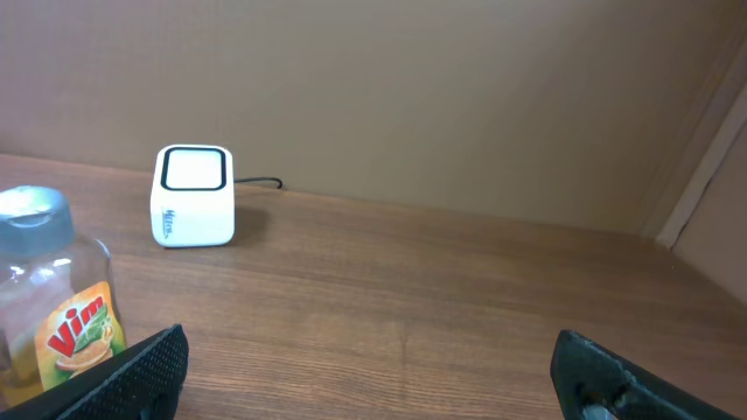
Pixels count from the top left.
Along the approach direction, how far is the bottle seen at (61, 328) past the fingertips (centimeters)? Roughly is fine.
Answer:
8 centimeters more.
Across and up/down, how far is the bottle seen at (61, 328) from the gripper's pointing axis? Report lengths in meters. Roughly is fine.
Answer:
Move the gripper 0.16 meters to the left and 0.07 meters down.
